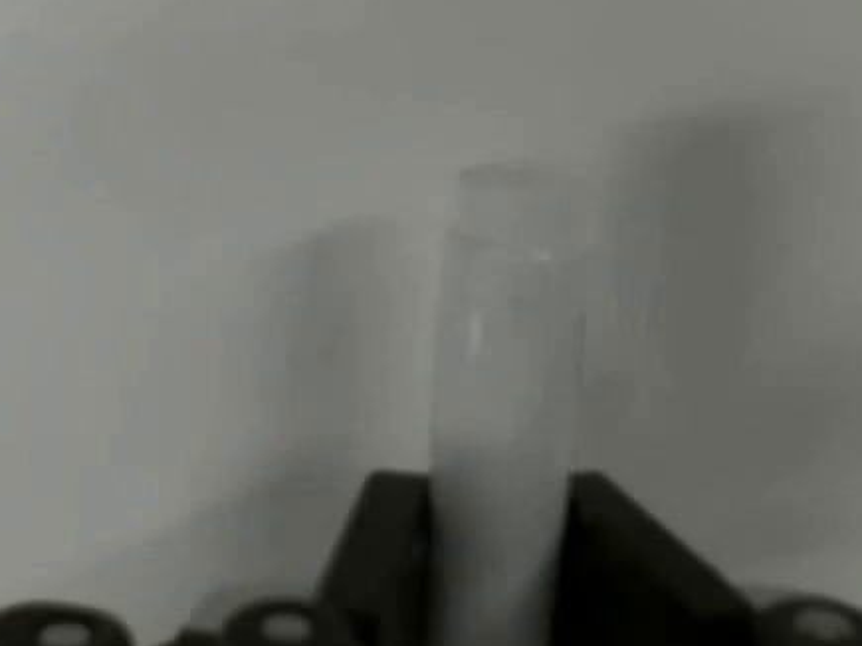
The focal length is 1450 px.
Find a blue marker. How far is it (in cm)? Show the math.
Position in the image: (506, 345)
Opposite edges: (433, 502), (563, 513)
Size in the image = √((563 − 433)² + (513 − 502)²) = 130 px
Real size ≈ 1.4 cm
Depth = focal length × real size / size in the image = 1450 × 1.4 / 130 = 15.6 cm
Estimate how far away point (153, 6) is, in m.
0.170
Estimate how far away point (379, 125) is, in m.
0.174
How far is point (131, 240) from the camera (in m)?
0.180
